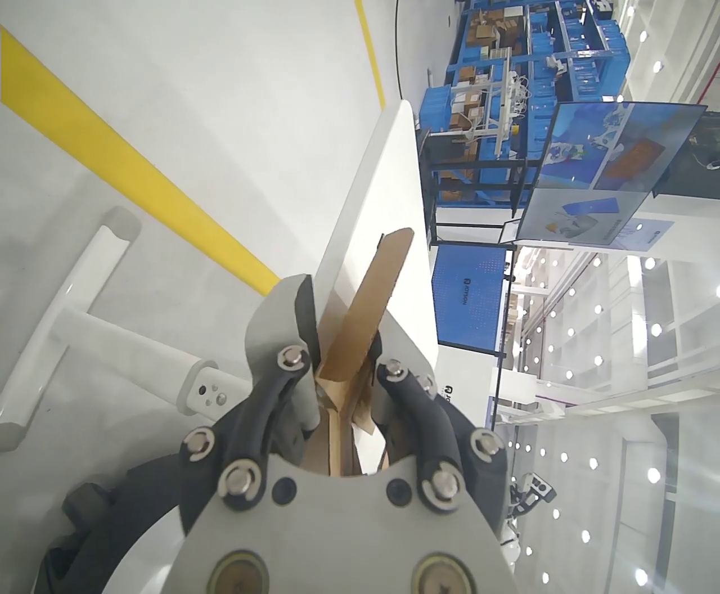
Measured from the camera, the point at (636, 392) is 3.35 meters away.
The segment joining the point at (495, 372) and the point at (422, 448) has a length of 3.69 meters.
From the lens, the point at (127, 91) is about 0.51 meters away.
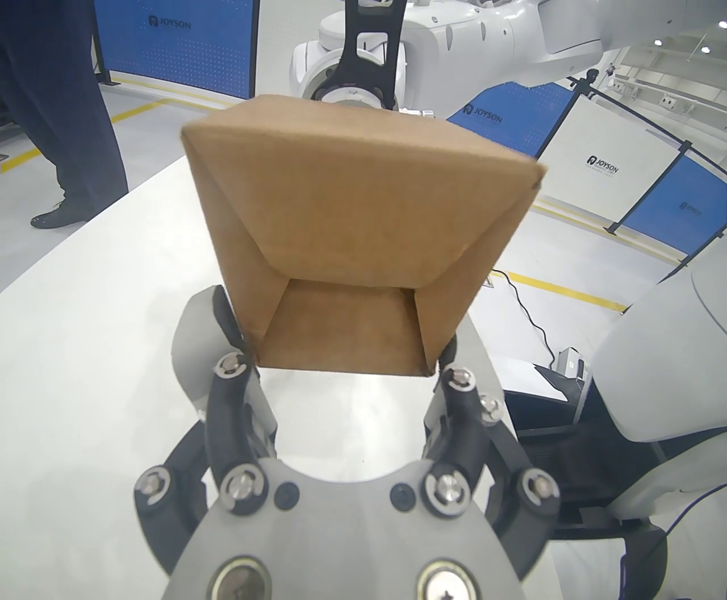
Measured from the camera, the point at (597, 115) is 2.39 meters away.
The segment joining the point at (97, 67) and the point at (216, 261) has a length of 3.80 meters.
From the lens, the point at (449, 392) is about 0.09 meters away.
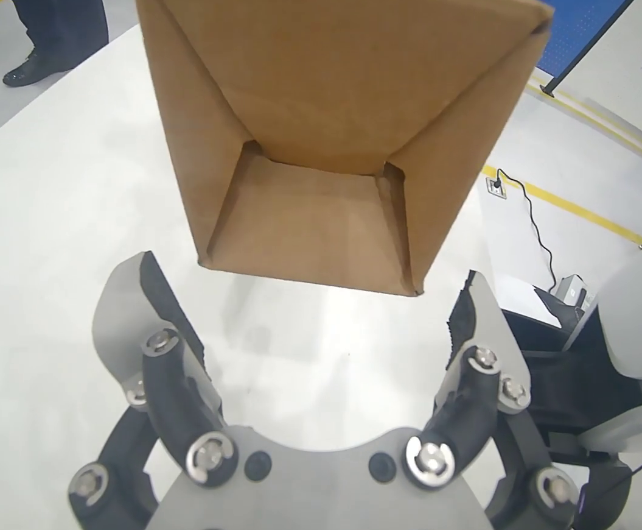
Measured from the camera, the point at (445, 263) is 0.38 meters away.
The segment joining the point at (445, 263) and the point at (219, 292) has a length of 0.28 meters.
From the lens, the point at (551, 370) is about 0.64 meters away.
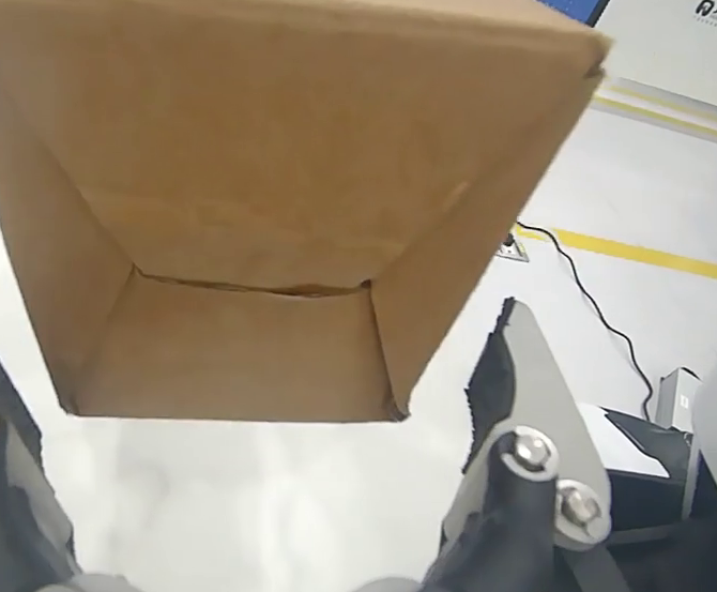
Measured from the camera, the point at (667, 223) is 2.37 meters away.
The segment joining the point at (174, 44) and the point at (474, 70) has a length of 0.04 meters.
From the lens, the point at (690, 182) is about 2.78 meters away.
